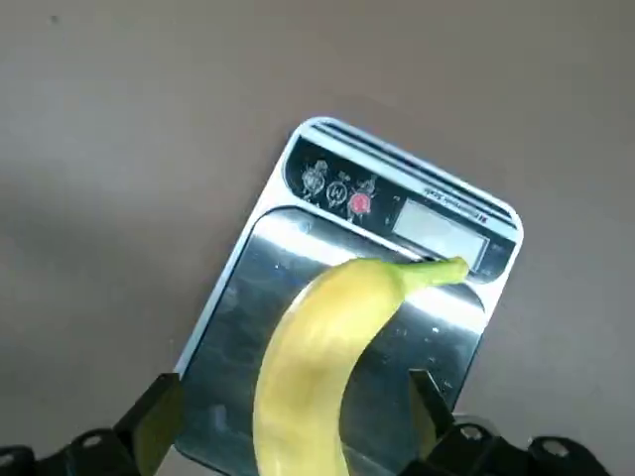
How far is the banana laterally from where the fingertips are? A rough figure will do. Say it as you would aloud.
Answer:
Right: nine millimetres
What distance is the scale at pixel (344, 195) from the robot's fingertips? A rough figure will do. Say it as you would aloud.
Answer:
Ninety-nine millimetres
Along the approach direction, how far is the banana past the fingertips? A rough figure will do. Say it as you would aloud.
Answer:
Fourteen millimetres
